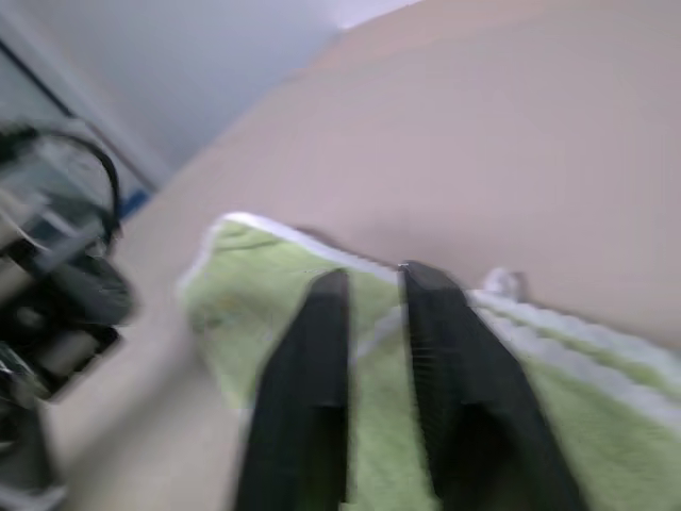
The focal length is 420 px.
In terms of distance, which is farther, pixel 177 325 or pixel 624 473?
pixel 177 325

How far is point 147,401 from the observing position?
29.0 cm

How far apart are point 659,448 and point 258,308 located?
0.226 metres

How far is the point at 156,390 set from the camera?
293 millimetres

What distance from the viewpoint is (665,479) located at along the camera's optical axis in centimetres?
12.2

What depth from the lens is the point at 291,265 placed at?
1.004 ft

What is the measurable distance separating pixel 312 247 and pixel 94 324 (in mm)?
161

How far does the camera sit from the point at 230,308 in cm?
31.3

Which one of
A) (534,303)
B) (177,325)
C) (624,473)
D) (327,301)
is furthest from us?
(177,325)

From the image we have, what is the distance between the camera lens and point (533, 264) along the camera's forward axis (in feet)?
0.646

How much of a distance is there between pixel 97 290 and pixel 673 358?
0.704ft

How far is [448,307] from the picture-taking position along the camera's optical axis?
74 mm

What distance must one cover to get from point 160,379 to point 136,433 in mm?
40

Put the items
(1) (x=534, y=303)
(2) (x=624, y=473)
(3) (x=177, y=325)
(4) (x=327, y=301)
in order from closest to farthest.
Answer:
(4) (x=327, y=301) < (2) (x=624, y=473) < (1) (x=534, y=303) < (3) (x=177, y=325)

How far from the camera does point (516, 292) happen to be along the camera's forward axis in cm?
18.9

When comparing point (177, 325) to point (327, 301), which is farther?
point (177, 325)

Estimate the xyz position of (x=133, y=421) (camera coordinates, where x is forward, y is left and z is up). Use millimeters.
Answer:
(283, 137, -113)

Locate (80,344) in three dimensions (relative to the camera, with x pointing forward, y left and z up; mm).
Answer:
(167, 102, -36)

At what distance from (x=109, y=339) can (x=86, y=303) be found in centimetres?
1.8

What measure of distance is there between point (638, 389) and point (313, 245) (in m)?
0.212

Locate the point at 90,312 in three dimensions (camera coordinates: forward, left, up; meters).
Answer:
(0.170, 0.100, -0.024)

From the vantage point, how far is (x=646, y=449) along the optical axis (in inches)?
5.01

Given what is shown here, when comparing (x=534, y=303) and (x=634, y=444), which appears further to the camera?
(x=534, y=303)
